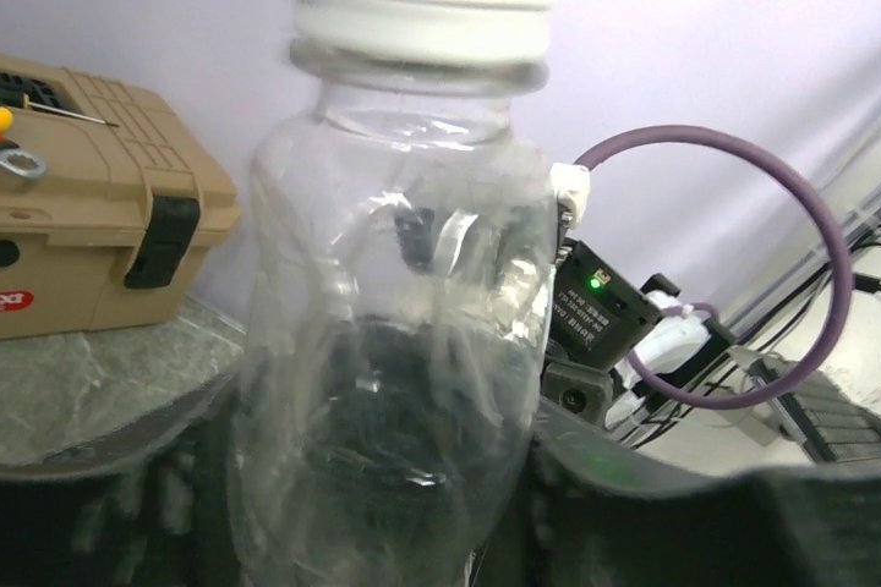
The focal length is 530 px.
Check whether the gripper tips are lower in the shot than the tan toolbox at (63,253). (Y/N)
Y

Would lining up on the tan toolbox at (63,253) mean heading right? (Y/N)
N

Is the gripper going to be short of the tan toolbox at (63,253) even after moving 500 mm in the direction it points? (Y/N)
N

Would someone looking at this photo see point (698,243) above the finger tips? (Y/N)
Y

